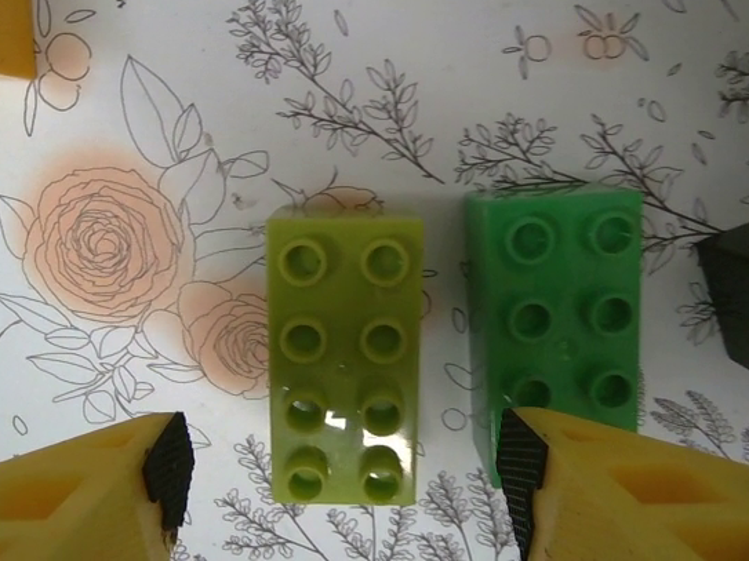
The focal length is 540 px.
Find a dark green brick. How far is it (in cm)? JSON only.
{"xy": [556, 299], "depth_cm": 10.8}
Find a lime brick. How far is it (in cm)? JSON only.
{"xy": [345, 341], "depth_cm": 11.0}
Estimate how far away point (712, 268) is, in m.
0.122
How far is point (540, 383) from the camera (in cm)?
11.1
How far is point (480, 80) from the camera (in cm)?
12.0
